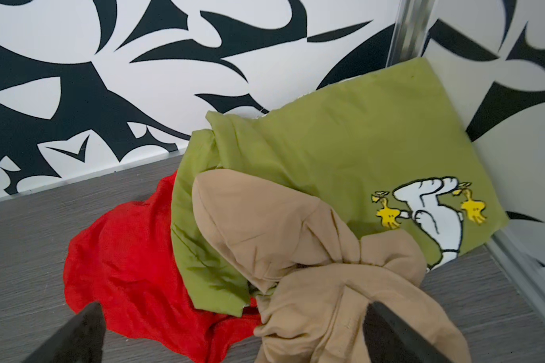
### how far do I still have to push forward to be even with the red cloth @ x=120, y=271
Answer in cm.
~18.7 cm

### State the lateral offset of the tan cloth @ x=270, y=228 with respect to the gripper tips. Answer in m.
Right: 0.036 m

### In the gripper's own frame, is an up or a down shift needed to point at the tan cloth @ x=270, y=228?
Down

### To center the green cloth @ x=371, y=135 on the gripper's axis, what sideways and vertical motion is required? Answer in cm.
Right: 19.4 cm, down: 5.2 cm

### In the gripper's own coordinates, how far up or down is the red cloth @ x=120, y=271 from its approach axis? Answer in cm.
Down: 18.5 cm

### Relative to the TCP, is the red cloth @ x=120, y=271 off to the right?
No

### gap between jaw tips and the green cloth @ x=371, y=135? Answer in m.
~0.352 m

